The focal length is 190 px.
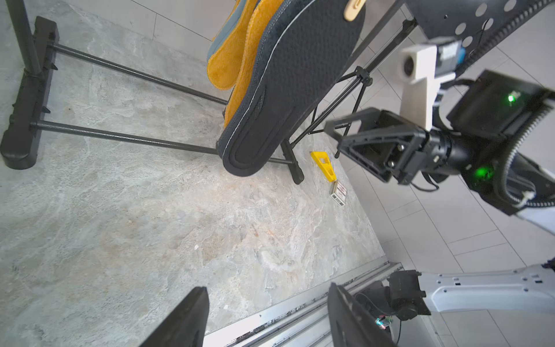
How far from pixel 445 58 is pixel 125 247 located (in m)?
0.47

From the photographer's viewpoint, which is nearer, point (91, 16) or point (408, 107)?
point (408, 107)

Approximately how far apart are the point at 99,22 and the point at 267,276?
2.209ft

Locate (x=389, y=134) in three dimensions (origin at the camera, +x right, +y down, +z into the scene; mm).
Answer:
(145, -54, 234)

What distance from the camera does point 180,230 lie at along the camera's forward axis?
1.144ft

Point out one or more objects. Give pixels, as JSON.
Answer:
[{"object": "black insole", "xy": [294, 84]}]

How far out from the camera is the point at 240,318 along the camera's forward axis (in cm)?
34.1

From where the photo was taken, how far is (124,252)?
28.8 cm

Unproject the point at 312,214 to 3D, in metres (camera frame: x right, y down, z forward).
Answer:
(0.128, 0.093, 0.586)

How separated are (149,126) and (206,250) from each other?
0.27 m

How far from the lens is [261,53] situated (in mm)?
204

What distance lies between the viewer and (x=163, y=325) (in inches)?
2.57

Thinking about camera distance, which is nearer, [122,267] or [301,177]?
[122,267]

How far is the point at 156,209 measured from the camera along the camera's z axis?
1.120 ft

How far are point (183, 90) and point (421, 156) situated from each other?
52.4 cm

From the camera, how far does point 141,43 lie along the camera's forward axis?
0.50 m

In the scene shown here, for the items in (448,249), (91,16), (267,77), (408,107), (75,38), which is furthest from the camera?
(448,249)

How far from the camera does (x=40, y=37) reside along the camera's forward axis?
1.121ft
